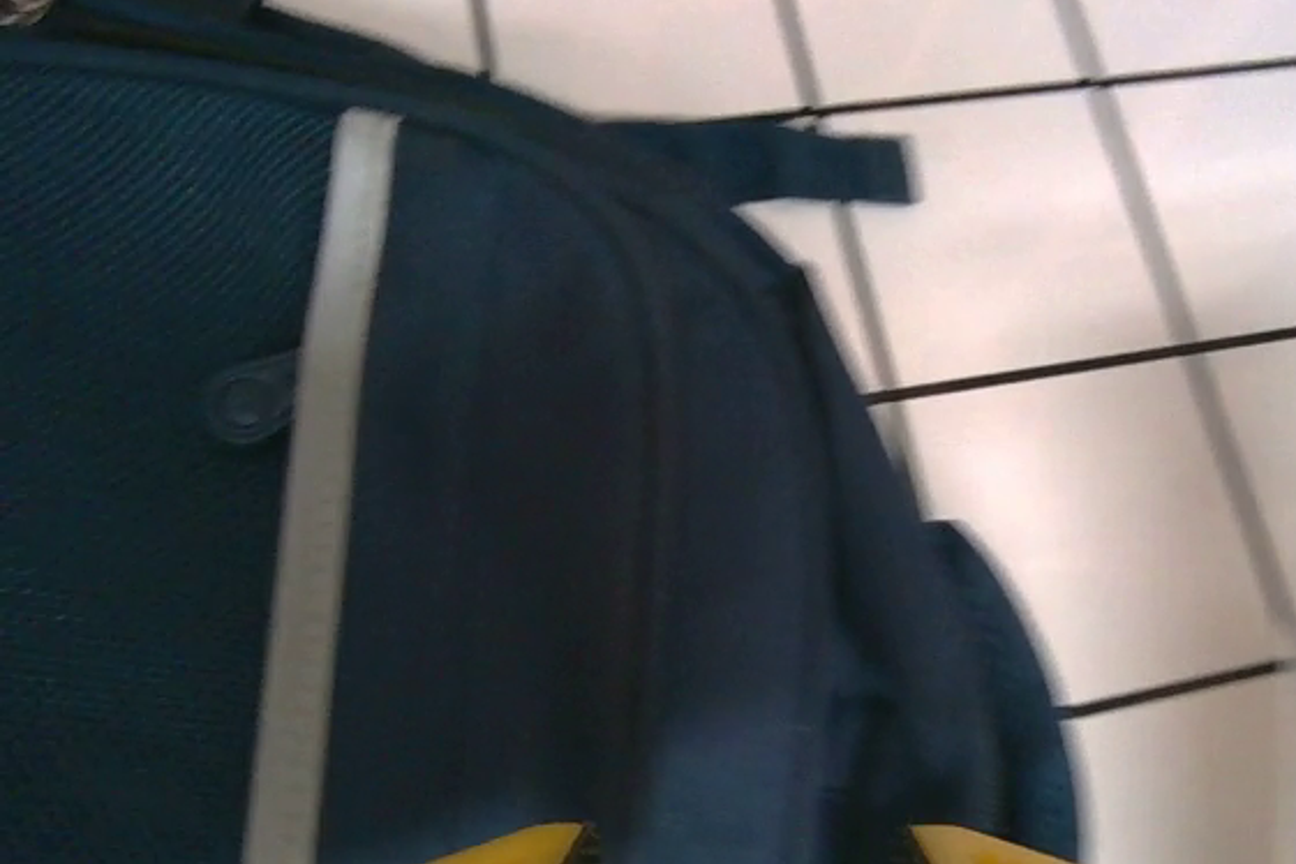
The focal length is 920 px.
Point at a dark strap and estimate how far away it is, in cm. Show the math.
Location: (751, 162)
Edges: (762, 123), (762, 199)
Span in the image = 199 - 123 = 76 px
Actual span ≈ 2.4 cm
Depth = focal length × actual span / span in the image = 920 × 2.4 / 76 = 29.1 cm
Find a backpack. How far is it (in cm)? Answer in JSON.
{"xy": [458, 507], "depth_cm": 16.3}
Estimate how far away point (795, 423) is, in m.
0.184
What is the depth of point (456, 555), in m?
0.161
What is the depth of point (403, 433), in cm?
16.5
